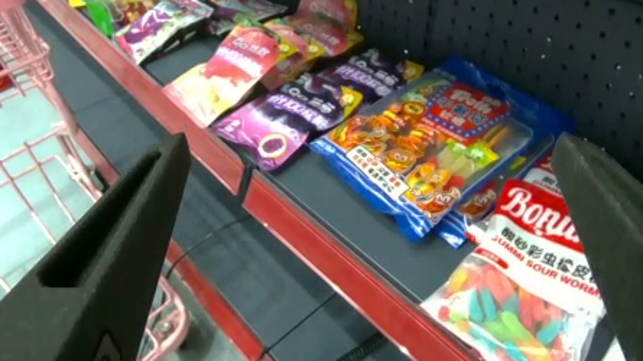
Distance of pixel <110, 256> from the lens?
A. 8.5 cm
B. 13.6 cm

A.

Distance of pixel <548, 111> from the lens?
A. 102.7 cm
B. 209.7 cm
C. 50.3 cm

C.

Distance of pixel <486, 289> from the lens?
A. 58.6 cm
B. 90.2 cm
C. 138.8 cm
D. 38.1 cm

D.

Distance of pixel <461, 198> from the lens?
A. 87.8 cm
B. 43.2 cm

B.

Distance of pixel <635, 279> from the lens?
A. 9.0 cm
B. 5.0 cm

A.

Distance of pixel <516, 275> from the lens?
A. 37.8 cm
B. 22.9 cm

A.

